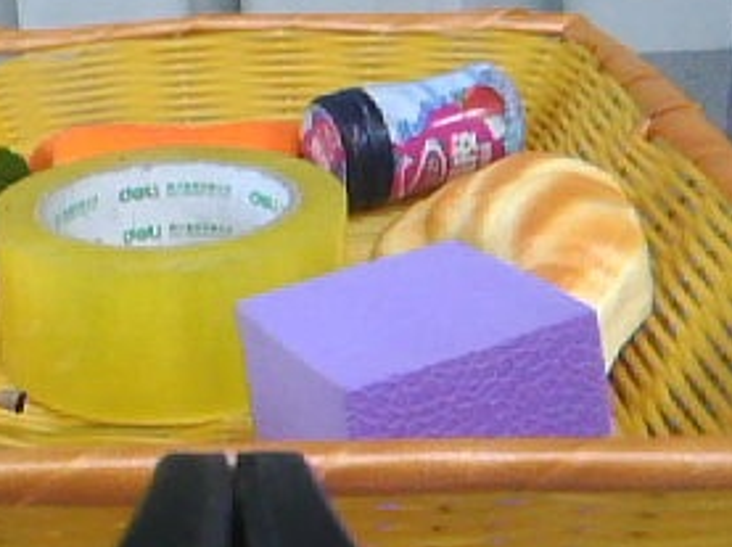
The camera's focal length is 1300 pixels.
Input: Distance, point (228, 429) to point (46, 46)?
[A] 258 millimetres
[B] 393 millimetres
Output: [A] 258 millimetres
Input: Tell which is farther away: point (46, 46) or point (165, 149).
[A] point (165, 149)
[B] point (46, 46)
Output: [B] point (46, 46)
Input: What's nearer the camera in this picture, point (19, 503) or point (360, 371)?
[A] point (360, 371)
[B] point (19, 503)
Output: [B] point (19, 503)
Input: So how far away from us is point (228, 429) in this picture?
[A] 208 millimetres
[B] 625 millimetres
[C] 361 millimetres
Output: [C] 361 millimetres
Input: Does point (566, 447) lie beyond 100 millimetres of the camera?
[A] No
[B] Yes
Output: [B] Yes
